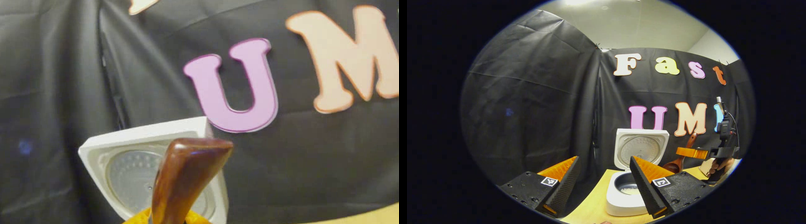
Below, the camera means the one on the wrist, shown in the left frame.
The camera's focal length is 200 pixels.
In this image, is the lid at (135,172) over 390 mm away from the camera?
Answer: no
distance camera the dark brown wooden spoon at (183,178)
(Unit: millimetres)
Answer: 82
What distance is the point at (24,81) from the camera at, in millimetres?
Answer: 579
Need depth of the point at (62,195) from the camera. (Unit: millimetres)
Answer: 586
